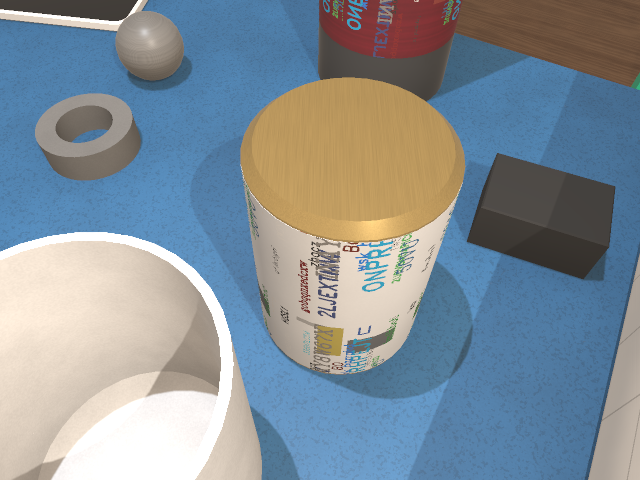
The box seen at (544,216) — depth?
~0.257 meters

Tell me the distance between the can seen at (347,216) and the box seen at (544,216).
~0.145 meters

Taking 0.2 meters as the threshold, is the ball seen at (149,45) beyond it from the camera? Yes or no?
yes

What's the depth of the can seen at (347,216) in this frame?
~0.153 meters

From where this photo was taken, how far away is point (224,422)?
~0.126 meters

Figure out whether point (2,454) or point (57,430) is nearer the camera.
point (2,454)

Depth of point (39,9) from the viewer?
~0.393 meters

